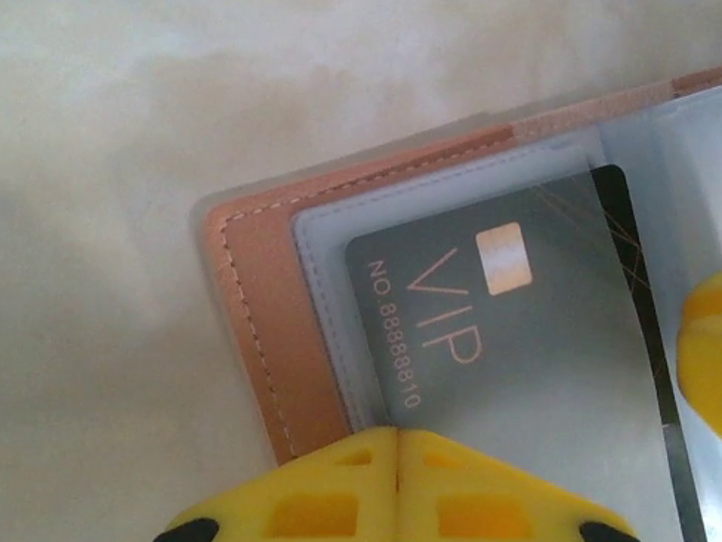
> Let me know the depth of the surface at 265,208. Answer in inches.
~3.6 in
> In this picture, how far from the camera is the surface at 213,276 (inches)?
~3.6 in
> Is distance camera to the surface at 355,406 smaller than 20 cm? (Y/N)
Y
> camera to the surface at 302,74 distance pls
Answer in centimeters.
~9.4 cm
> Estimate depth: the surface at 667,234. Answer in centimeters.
~11.7 cm
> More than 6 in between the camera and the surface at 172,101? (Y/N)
N
